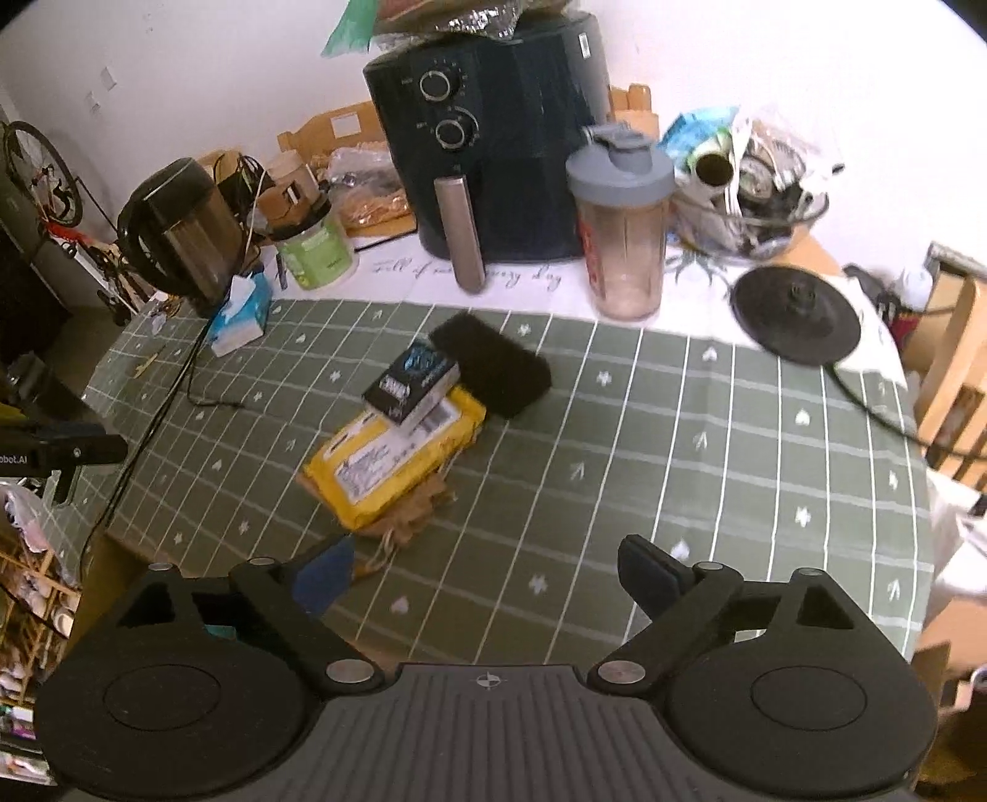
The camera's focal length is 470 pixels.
1. how wide would u say the small dark box @ (412, 390) is
Tell me briefly.
2.9 inches, roughly.
2. Depth comparison between the tissue pack @ (238, 315) and the brown fringed cloth @ (414, 522): which is farther? Tell me briefly.
The tissue pack is further away.
3. Is the black air fryer @ (494, 148) farther from the camera than the green jar @ (318, 250), or is it the other way around? Tell me briefly.
The green jar, by depth.
4. I need to know which is nearer the camera, the yellow pouch @ (395, 460) or the kettle @ (179, 229). Tell me briefly.
Closer: the yellow pouch
